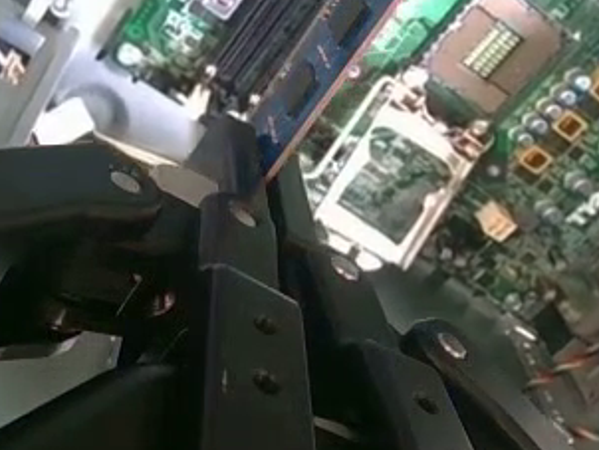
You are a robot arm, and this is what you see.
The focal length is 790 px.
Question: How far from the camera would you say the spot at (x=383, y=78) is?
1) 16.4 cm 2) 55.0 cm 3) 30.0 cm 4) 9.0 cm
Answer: 3

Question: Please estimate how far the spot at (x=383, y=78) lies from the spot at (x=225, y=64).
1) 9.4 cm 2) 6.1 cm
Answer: 2

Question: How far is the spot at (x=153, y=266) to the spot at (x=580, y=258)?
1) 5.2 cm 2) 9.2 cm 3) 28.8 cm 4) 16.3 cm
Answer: 3

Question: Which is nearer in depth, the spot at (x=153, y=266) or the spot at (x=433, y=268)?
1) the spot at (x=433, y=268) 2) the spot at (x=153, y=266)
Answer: 2

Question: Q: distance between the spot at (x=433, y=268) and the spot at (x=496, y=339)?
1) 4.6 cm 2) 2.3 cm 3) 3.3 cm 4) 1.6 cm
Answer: 1

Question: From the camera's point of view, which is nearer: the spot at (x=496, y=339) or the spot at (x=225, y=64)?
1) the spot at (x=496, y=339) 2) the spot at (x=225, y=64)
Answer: 2

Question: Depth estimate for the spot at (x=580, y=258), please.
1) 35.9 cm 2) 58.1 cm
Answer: 1

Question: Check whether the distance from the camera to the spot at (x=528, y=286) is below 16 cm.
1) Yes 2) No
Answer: 2

